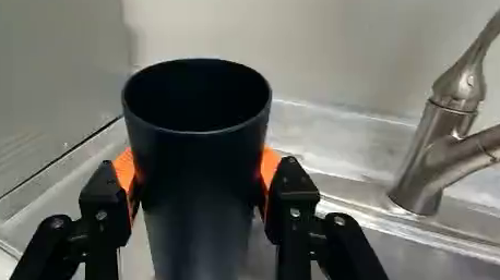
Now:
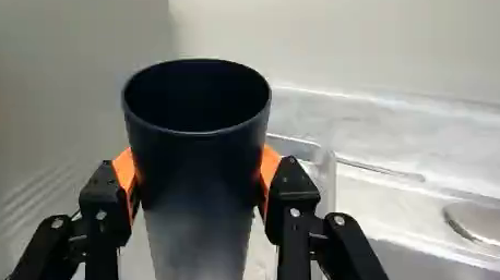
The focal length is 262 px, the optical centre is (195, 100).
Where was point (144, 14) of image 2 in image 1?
[103, 29]
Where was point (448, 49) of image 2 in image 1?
[317, 65]
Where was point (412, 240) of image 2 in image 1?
hidden
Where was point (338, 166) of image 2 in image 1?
hidden
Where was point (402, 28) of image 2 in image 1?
[288, 49]
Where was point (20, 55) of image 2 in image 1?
[11, 55]
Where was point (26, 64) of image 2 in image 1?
[14, 61]
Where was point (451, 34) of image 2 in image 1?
[318, 55]
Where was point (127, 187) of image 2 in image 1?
on the gripper
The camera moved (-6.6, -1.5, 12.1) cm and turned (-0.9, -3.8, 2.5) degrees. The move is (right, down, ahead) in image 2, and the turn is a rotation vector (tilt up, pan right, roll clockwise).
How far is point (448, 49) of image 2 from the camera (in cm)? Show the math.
Match in image 1: (317, 65)
Lens distortion: small
Corrected for the turn = (317, 65) rotated by (0.9, 3.8, -2.5) degrees = (337, 54)
Shift in x = 337 - 448 = -111 px
Pixels from centre = 337 - 195 = 142 px
Depth = (focal length * move right - pixels from centre * move ahead) / shift = (262 * (-6.6) - 142 * 12.1) / (-111) = (-1729.2 - 1718.2) / (-111) = -3447.4 / (-111) = 31.1 cm
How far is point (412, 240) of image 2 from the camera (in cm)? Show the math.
Match in image 1: hidden, so can't triangulate
Depth by eye ≈ 25.7 cm
